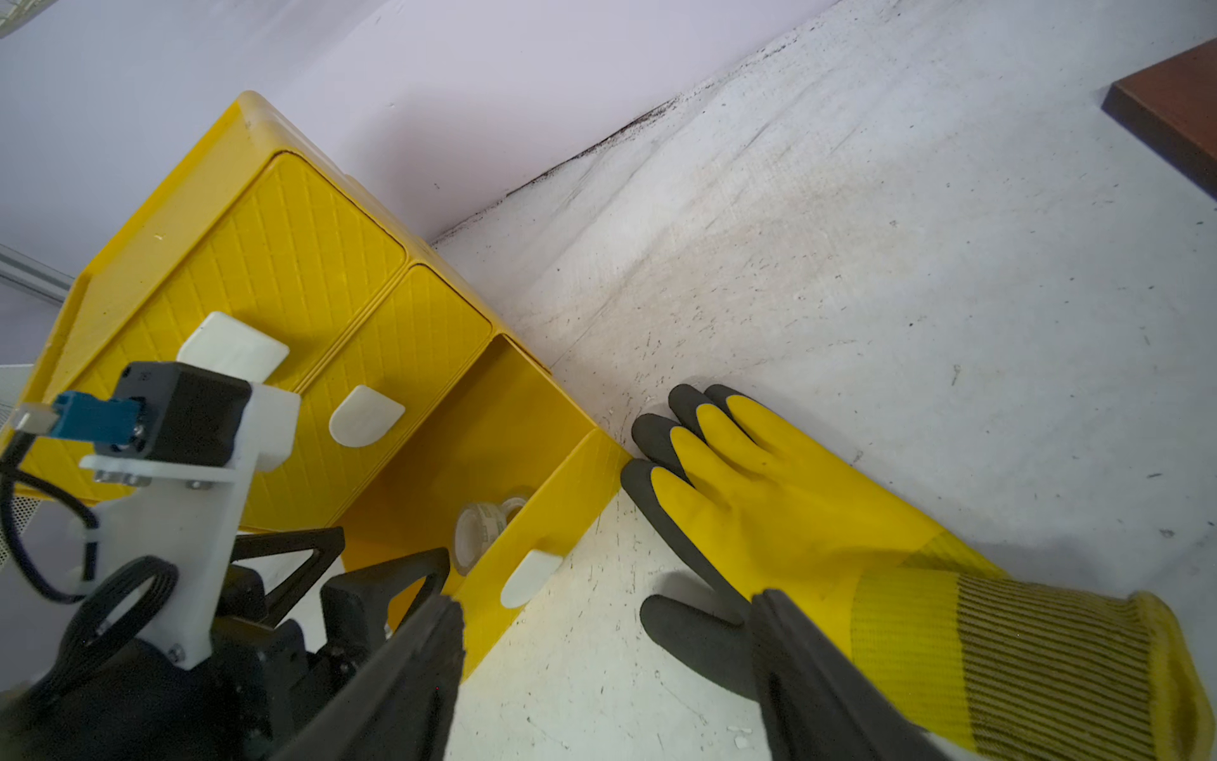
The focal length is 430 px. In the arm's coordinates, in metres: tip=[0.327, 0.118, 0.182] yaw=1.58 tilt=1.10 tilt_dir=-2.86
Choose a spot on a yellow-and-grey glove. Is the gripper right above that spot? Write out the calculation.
Yellow-and-grey glove: pixel (790, 500)
Spot straight below the gripper: (756, 645)
Gap right in the image ~ 0.034 m
Gap up in the image ~ 0.059 m
Image right, in the arm's axes = (cos(yaw), sin(yaw)) = (cos(1.58), sin(1.58)) = (-0.009, 1.000)
Image up, in the arm's axes = (-sin(yaw), cos(yaw)) = (-1.000, -0.009)
Move = gap right * image right + gap up * image up = 0.034 * (-0.009, 1.000) + 0.059 * (-1.000, -0.009) = (-0.059, 0.033) m
New position = tip + move = (0.327, 0.118) + (-0.059, 0.033) = (0.268, 0.151) m
Length of the move = sqrt((-0.059)**2 + 0.033**2) = 0.068 m
Lined up (within 0.02 m)? 0.068 >= 0.02, so no
